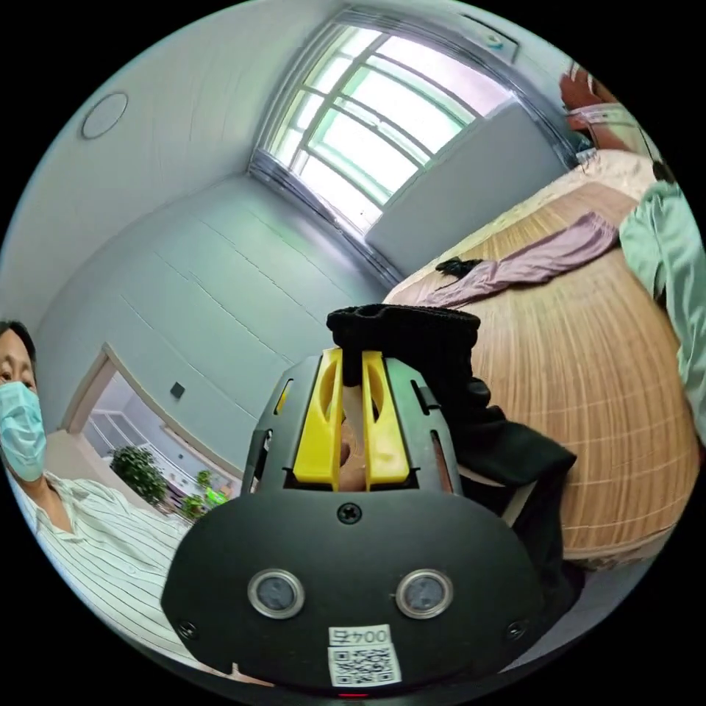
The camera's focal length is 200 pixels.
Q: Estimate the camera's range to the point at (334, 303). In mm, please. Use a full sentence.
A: Looking through the camera, the point at (334, 303) is about 2612 millimetres away.
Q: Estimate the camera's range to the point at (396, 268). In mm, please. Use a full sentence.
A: Looking through the camera, the point at (396, 268) is about 2851 millimetres away.
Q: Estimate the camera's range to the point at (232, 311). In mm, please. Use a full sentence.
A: Looking through the camera, the point at (232, 311) is about 1909 millimetres away.
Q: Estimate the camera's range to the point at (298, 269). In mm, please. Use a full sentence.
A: Looking through the camera, the point at (298, 269) is about 2449 millimetres away.
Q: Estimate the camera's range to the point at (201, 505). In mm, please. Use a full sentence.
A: Looking through the camera, the point at (201, 505) is about 2198 millimetres away.
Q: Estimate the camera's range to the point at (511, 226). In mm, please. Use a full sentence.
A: Looking through the camera, the point at (511, 226) is about 904 millimetres away.
